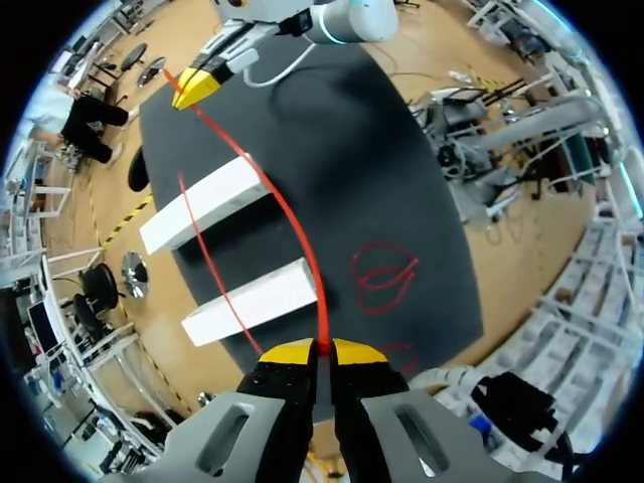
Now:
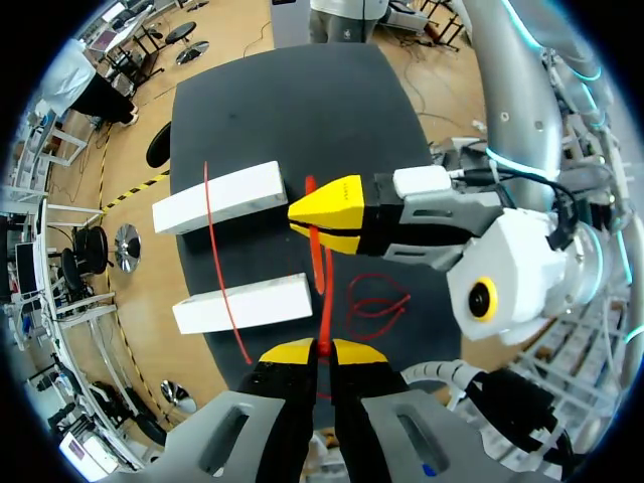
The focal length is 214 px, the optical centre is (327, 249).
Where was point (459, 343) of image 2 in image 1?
[477, 298]
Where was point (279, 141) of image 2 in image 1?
[249, 132]
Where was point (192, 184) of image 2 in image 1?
[172, 198]
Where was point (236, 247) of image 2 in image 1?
[231, 247]
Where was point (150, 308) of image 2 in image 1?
[170, 326]
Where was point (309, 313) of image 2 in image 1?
[314, 298]
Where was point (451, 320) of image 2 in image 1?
[464, 276]
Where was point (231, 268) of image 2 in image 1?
[232, 269]
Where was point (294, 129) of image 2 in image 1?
[262, 116]
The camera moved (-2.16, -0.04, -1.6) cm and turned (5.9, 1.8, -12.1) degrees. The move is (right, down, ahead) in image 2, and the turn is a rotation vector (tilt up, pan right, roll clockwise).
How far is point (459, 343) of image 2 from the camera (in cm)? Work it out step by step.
Match in image 1: (477, 298)
Lens distortion: too large to triangulate
Depth ≈ 51.1 cm
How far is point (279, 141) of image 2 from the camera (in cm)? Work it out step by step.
Match in image 1: (249, 132)
Lens distortion: too large to triangulate
Depth ≈ 45.3 cm
